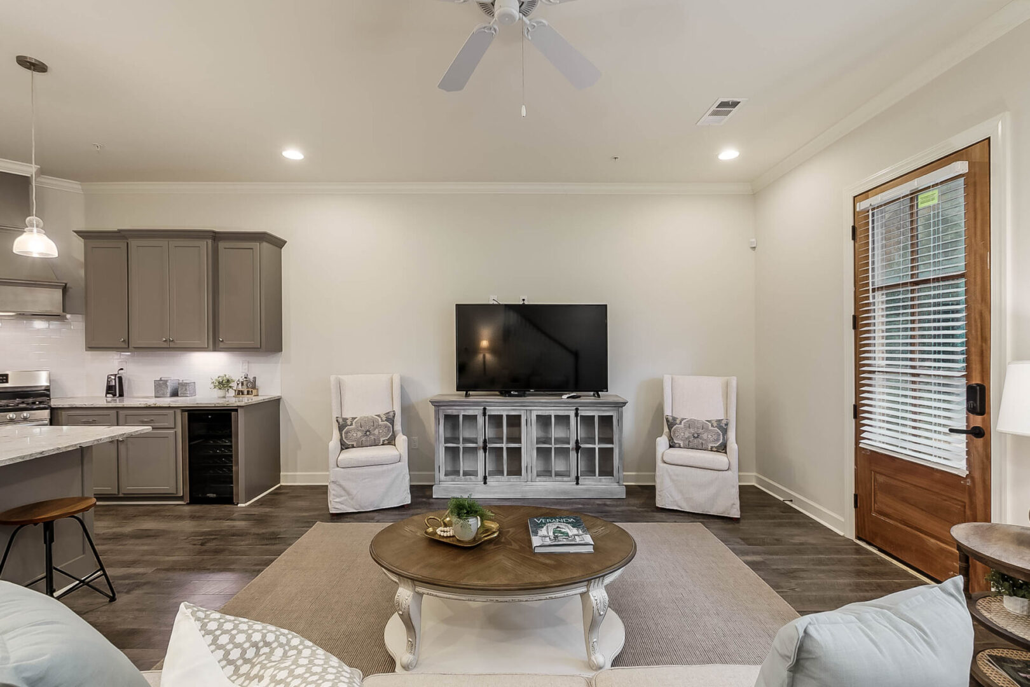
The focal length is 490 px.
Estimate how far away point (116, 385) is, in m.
4.63
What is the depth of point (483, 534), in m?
2.30
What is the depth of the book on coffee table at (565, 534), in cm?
225.4
